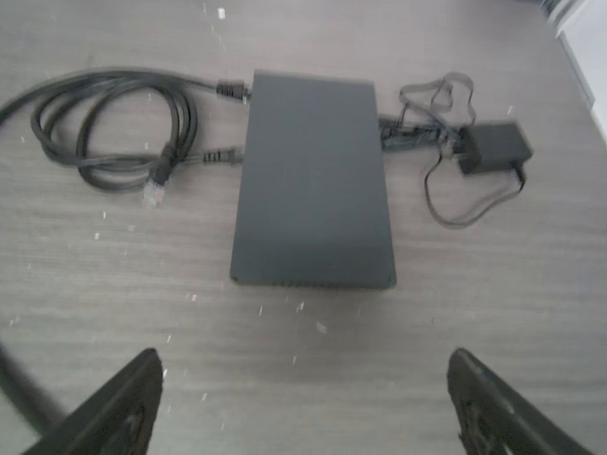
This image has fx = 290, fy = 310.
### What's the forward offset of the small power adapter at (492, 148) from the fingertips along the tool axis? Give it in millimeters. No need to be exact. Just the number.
164

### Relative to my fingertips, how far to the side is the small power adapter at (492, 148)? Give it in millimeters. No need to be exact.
right: 152

